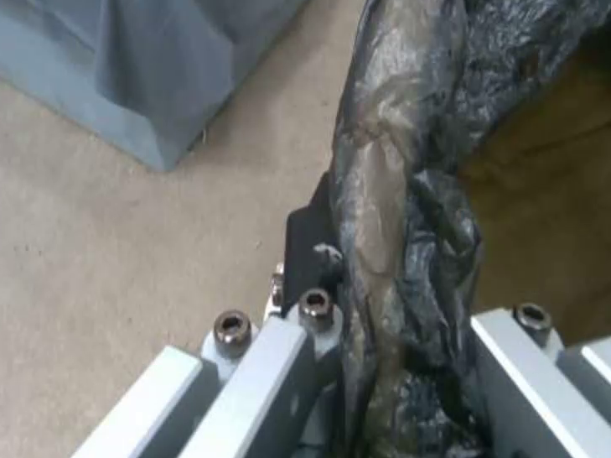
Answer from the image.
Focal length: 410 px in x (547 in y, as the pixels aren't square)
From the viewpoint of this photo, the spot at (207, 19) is 0.477 m away.
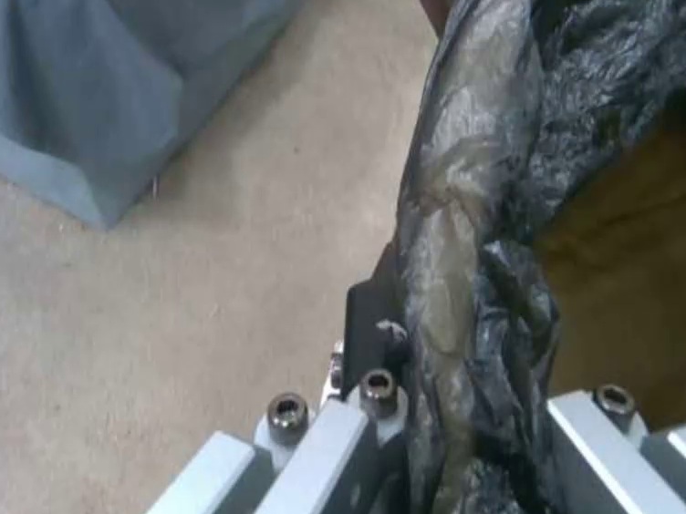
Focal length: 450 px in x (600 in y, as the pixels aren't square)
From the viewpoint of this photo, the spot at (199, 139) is 0.697 m away.
